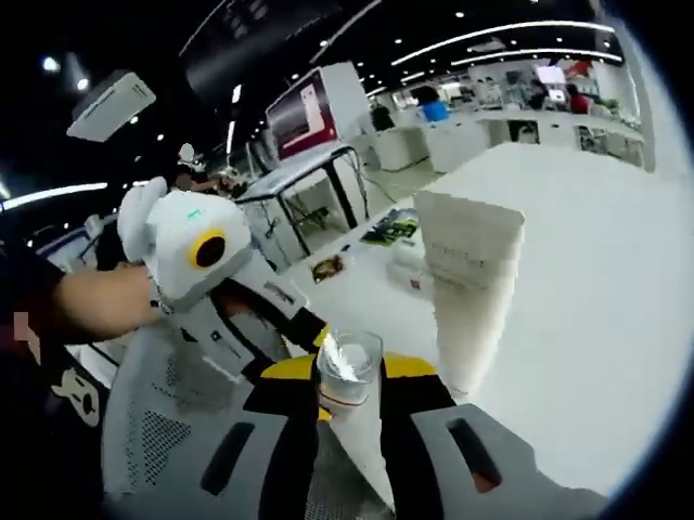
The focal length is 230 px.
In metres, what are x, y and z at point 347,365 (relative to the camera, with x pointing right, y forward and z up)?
(-0.001, 0.097, -0.051)

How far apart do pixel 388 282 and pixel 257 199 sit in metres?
0.35

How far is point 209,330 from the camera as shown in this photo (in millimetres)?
130

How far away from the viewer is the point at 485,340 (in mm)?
104

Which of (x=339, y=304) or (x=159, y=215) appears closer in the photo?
(x=159, y=215)

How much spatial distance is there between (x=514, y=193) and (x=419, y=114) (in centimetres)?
309.0

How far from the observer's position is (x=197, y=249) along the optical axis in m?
0.10

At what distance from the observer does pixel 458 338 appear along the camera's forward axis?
117 mm

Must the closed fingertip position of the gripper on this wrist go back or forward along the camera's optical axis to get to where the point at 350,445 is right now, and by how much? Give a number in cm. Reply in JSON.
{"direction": "forward", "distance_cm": 3.2}

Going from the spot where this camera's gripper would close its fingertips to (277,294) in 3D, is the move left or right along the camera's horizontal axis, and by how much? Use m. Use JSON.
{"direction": "left", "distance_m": 0.066}

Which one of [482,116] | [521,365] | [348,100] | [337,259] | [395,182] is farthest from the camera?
[348,100]

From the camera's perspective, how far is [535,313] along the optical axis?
0.20 meters

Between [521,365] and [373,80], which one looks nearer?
[521,365]

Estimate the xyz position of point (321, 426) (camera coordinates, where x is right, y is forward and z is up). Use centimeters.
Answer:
(-2.8, 18.6, -17.5)

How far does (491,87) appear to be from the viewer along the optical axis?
3.49 metres

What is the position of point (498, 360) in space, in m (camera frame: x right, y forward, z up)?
(0.151, 0.179, -0.107)

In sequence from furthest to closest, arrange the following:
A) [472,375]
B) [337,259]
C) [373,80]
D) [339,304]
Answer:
[373,80]
[337,259]
[339,304]
[472,375]

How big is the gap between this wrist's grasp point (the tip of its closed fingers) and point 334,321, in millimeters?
194

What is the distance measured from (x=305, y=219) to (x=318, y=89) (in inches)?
80.93

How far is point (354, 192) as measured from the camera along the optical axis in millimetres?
2109

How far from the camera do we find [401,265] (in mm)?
327

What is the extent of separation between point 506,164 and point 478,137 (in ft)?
6.82

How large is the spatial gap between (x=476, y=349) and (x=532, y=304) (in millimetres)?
176

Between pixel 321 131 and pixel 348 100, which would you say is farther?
pixel 348 100

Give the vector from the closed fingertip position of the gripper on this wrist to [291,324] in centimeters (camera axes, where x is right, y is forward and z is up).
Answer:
(-5.3, 3.0, 0.5)

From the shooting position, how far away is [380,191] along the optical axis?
120.36 inches
